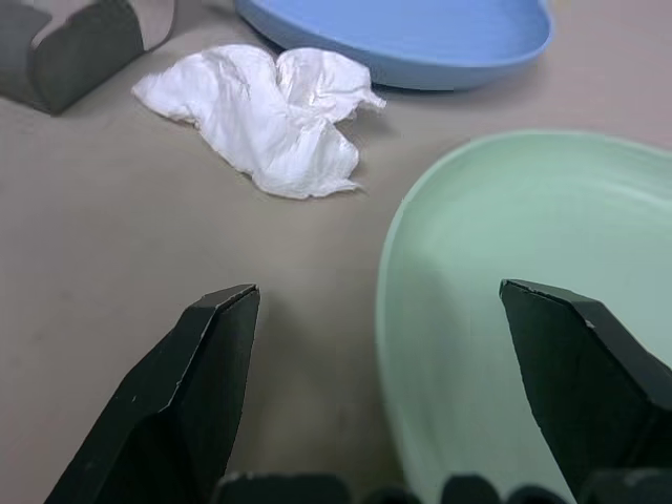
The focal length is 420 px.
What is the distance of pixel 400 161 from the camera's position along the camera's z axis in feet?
0.544

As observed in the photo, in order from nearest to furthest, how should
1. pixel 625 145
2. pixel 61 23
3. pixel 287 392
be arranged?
pixel 287 392 < pixel 61 23 < pixel 625 145

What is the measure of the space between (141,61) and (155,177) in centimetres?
7.2

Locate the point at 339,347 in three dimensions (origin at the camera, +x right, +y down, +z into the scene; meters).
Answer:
(0.002, 0.026, 0.111)

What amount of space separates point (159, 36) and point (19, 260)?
12.7cm

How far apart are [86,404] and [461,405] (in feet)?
0.294

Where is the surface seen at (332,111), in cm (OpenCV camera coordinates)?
(0.0, -5.2, 15.3)

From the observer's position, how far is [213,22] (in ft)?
0.667

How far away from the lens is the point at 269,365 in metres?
0.106

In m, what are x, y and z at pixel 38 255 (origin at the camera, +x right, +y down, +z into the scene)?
(-0.081, 0.001, 0.113)

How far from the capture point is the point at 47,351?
0.098m

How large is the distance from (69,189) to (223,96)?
0.191ft

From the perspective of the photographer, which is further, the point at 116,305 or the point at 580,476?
the point at 116,305

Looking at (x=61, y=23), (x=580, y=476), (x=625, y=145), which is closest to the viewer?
(x=580, y=476)

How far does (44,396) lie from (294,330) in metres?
0.060

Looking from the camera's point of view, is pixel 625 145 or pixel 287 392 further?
pixel 625 145

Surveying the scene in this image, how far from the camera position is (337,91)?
0.513ft

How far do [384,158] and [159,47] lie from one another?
0.114m

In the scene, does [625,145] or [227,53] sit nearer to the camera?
[227,53]

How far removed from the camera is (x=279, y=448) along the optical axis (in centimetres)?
9.4

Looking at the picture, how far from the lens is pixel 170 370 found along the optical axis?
64 mm

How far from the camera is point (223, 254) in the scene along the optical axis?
12.5 cm

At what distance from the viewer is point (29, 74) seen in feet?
0.434
